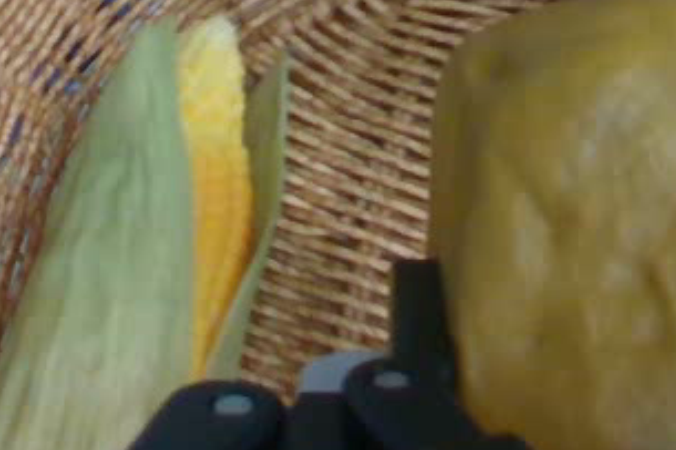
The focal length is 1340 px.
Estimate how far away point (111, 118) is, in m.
0.284
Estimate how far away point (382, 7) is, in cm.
33.7
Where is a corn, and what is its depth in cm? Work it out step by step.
Position in the image: (209, 58)
Edge pixels: (208, 21), (224, 315)
Span in the image = sqrt((224 - 208)**2 + (315 - 21)**2) = 294 px
Physical span ~ 6.7 cm
Distance = focal length * physical span / span in the image = 1340 * 6.7 / 294 = 30.5 cm
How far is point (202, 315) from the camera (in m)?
0.274
